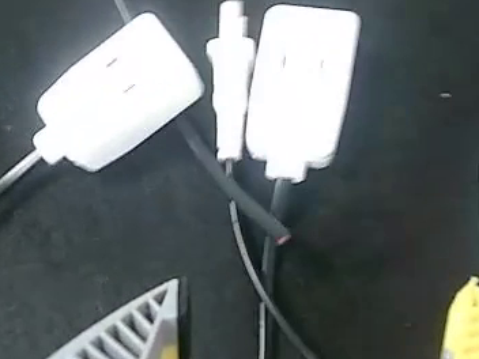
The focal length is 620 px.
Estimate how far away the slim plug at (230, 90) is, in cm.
19.5
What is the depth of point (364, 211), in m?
0.194
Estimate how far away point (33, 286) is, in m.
0.200
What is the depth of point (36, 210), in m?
0.205
